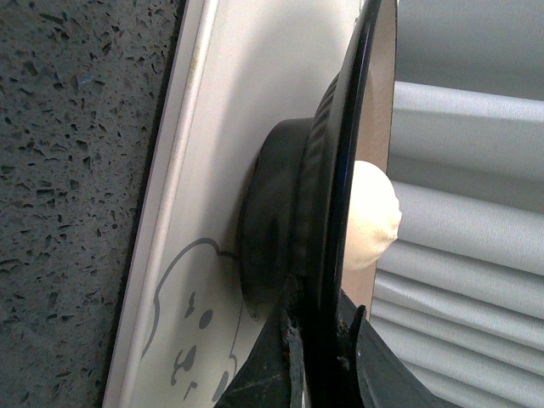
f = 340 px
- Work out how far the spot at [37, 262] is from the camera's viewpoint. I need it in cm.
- approx. 7.5 centimetres
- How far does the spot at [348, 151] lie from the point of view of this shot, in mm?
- approx. 69 millimetres
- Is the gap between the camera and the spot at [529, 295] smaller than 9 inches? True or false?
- false
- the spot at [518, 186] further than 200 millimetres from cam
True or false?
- true
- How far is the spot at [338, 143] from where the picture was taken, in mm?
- approx. 70 millimetres
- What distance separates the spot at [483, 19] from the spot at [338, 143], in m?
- approx. 0.396 metres
